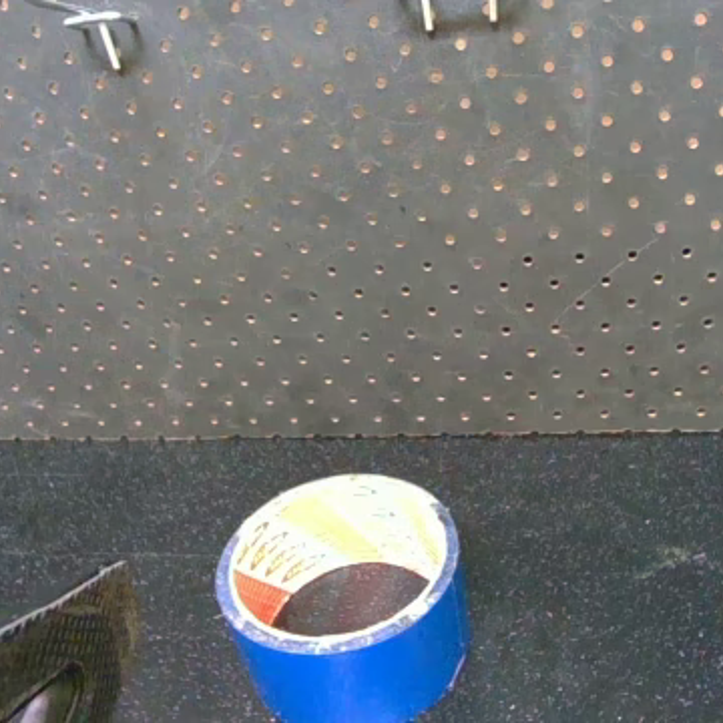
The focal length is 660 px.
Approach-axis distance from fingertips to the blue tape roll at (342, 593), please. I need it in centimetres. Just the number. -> 13.5
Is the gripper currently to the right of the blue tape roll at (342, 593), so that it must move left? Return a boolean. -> True
